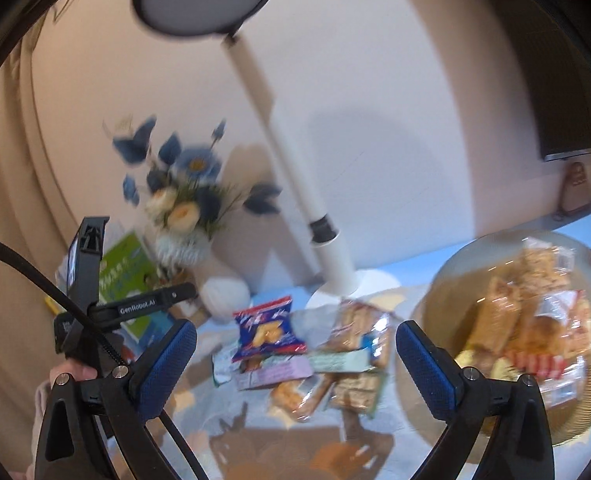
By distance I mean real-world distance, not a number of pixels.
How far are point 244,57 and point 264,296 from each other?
0.427 m

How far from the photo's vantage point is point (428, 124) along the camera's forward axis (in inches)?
11.11

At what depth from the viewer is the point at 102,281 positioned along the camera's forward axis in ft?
1.174

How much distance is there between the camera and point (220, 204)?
35.9 centimetres

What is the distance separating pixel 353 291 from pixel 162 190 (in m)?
0.348

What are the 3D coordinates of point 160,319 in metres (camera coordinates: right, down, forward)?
(-0.321, 0.187, 0.483)

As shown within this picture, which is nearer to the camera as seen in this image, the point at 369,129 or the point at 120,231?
the point at 369,129

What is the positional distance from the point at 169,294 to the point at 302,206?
200mm

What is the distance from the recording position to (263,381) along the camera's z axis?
0.251m

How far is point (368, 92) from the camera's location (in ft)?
0.926

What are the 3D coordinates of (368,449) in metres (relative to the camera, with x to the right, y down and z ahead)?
(0.070, 0.196, 0.154)

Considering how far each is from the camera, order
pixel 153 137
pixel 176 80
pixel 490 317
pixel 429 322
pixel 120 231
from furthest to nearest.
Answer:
1. pixel 120 231
2. pixel 153 137
3. pixel 176 80
4. pixel 429 322
5. pixel 490 317

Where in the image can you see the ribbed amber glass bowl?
(427, 305)

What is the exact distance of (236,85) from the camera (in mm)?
307

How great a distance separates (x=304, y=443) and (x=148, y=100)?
575 mm

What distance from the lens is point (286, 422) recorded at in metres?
0.213

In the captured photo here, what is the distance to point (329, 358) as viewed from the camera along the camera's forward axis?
8.93 inches
